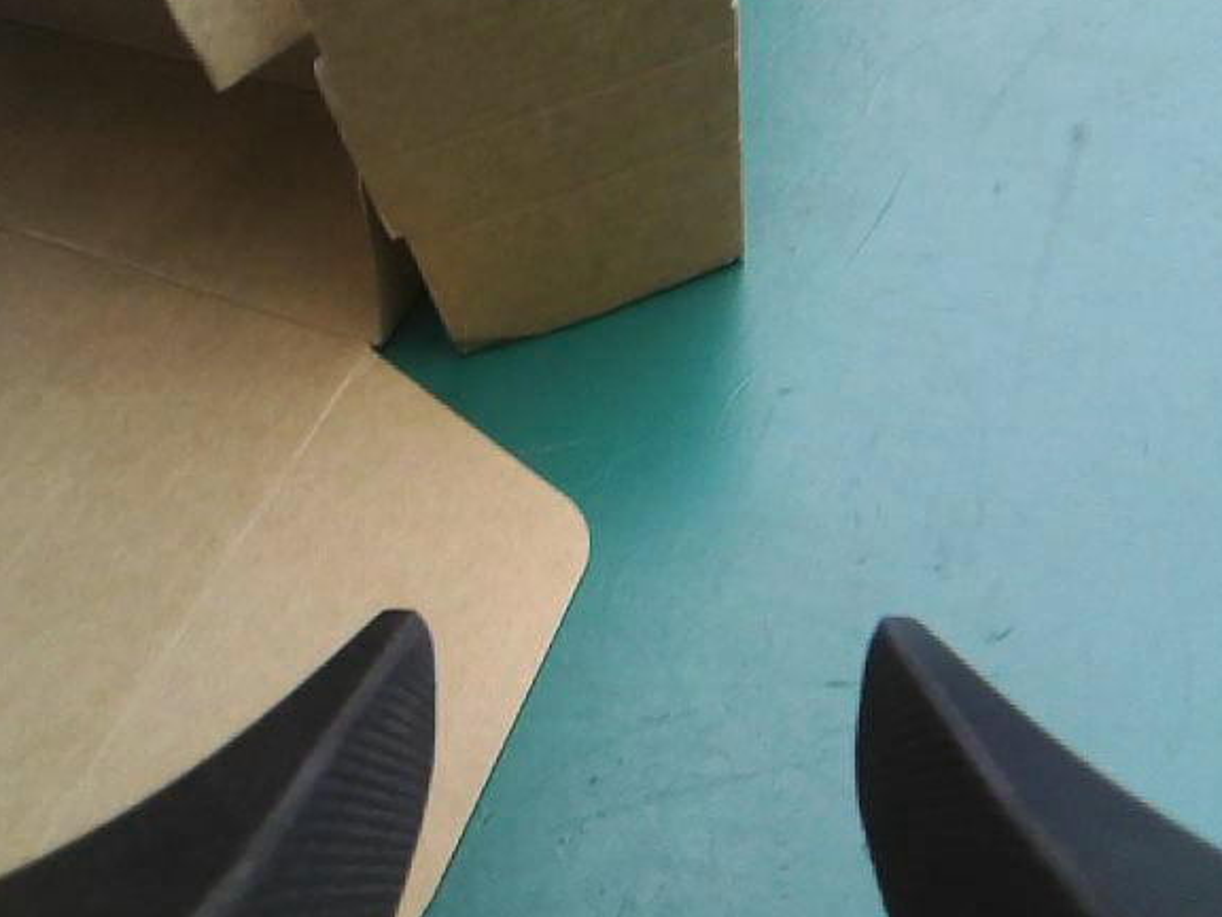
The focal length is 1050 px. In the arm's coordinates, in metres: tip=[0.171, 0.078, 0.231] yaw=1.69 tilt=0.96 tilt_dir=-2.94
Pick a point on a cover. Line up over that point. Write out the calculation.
Cover: at (404, 557)
Going straight down, the gripper lands at: (705, 911)
Offset right in the picture ≈ -0.083 m
Offset up in the picture ≈ 0.090 m
Picture right, in the arm's axes = (cos(yaw), sin(yaw)) = (cos(1.69), sin(1.69)) = (-0.119, 0.993)
Picture up, in the arm's axes = (-sin(yaw), cos(yaw)) = (-0.993, -0.119)
Move = offset right × picture right + offset up × picture up = -0.083 × (-0.119, 0.993) + 0.090 × (-0.993, -0.119) = (-0.079, -0.093) m
Target = tip + move = (0.171, 0.078) + (-0.079, -0.093) = (0.092, -0.015) m
Length of the move = √((-0.079)² + (-0.093)²) = 0.122 m
Lined up to begin with (within 0.02 m)? 0.122 ≥ 0.02, so no
